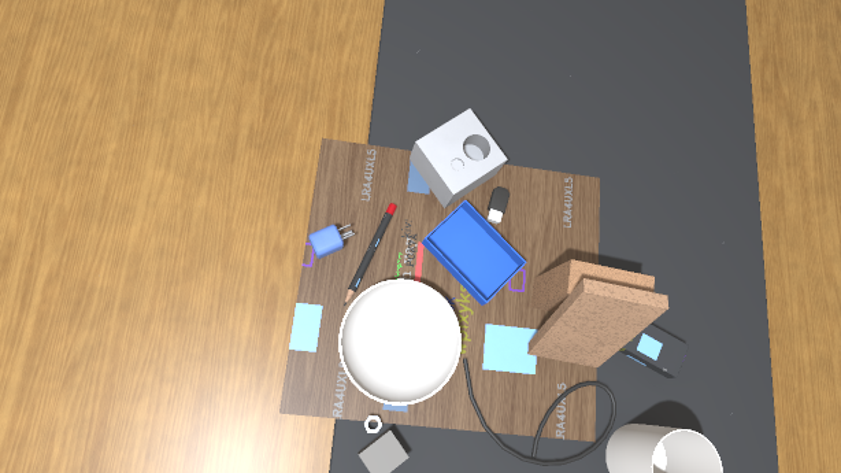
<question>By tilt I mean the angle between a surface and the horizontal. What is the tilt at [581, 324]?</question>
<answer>72°</answer>
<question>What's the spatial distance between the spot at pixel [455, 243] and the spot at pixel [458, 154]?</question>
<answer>122 mm</answer>
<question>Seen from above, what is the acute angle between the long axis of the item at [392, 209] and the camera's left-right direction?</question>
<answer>66°</answer>
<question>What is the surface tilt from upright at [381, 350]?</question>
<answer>90°</answer>
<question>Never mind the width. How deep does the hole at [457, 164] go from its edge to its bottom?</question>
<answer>4 mm</answer>
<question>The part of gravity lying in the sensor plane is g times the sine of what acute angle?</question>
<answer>15°</answer>
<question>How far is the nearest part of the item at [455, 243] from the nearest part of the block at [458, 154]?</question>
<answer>9 mm</answer>
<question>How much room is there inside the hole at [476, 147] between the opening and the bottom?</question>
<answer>38 mm</answer>
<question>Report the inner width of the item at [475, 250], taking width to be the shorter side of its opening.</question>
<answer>73 mm</answer>
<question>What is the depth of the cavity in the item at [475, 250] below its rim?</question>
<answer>28 mm</answer>
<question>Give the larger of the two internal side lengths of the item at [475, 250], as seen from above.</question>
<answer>111 mm</answer>
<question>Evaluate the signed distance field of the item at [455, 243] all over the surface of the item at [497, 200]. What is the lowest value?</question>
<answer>10 mm</answer>
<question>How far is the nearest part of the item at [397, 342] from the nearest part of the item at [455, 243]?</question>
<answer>40 mm</answer>
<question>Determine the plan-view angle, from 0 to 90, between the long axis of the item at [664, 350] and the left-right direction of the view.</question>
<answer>28°</answer>
